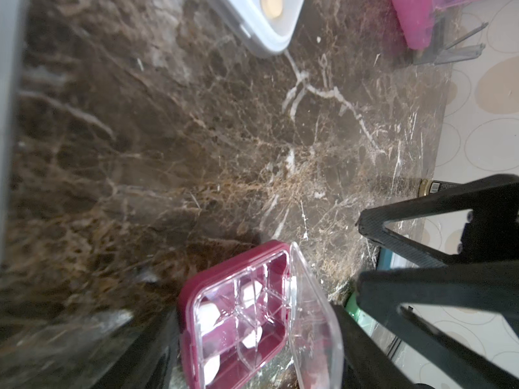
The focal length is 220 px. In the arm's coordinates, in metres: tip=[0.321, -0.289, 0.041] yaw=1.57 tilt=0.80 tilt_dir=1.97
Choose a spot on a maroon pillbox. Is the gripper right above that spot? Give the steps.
Maroon pillbox: pixel (236, 313)
Spot straight below the gripper: (225, 297)
Gap right in the picture ~ 0.006 m
Gap up in the picture ~ -0.012 m
Picture right, in the arm's axes = (cos(yaw), sin(yaw)) = (cos(1.57), sin(1.57)) = (0.001, 1.000)
Picture up, in the arm's axes = (-sin(yaw), cos(yaw)) = (-1.000, 0.001)
Move = gap right * picture right + gap up * picture up = 0.006 * (0.001, 1.000) + (-0.012) * (-1.000, 0.001) = (0.012, 0.006) m
Target = tip + move = (0.321, -0.289) + (0.012, 0.006) = (0.333, -0.283) m
Length of the move = sqrt(0.012**2 + 0.006**2) = 0.013 m
Lined up (within 0.02 m)? 0.013 < 0.02, so yes
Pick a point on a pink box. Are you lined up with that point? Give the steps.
Pink box: pixel (414, 23)
Spot straight below the gripper: (225, 297)
Gap right in the picture ~ 0.237 m
Gap up in the picture ~ 0.186 m
Picture right, in the arm's axes = (cos(yaw), sin(yaw)) = (cos(1.57), sin(1.57)) = (0.001, 1.000)
Picture up, in the arm's axes = (-sin(yaw), cos(yaw)) = (-1.000, 0.001)
Move = gap right * picture right + gap up * picture up = 0.237 * (0.001, 1.000) + 0.186 * (-1.000, 0.001) = (-0.186, 0.237) m
Target = tip + move = (0.321, -0.289) + (-0.186, 0.237) = (0.135, -0.052) m
Length of the move = sqrt((-0.186)**2 + 0.237**2) = 0.301 m
Lined up (within 0.02 m)? 0.301 >= 0.02, so no
